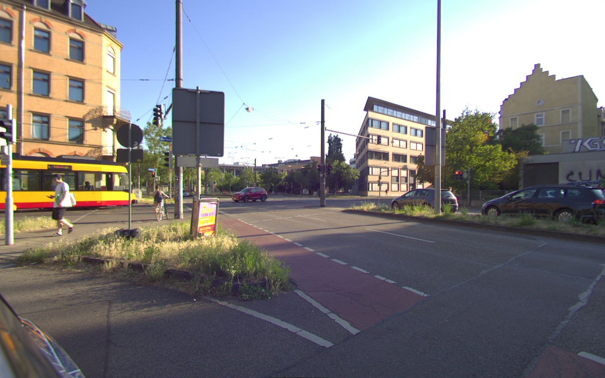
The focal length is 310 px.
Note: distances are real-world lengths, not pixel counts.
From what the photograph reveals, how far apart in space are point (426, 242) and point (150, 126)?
145ft

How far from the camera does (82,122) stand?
2733 cm

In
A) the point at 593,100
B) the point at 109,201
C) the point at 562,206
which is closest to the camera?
the point at 562,206

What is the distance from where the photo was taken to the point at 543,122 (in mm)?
54485

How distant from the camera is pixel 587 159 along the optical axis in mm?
29731

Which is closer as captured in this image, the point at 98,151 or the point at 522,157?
the point at 98,151

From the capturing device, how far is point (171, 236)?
8210 mm

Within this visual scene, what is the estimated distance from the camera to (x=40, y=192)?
62.4 ft

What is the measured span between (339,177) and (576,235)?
59.4 m

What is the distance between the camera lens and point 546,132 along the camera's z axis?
177 feet

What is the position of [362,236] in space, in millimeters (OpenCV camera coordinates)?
(1865, 1356, 9044)

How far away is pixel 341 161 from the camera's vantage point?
221ft

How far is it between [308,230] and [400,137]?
238 ft

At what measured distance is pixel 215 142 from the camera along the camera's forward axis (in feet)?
26.3

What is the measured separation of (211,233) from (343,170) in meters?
60.9

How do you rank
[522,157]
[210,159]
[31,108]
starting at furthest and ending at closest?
[522,157] → [31,108] → [210,159]

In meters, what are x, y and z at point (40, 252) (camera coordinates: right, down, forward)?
(-5.05, 1.24, 6.17)

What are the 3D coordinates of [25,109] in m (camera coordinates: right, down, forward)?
(-21.14, -5.93, 24.36)

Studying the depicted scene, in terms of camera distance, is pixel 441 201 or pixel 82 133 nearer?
pixel 441 201

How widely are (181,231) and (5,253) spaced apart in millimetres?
3665

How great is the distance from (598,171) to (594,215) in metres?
26.5

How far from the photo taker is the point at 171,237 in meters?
8.04

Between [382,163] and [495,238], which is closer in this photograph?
[495,238]
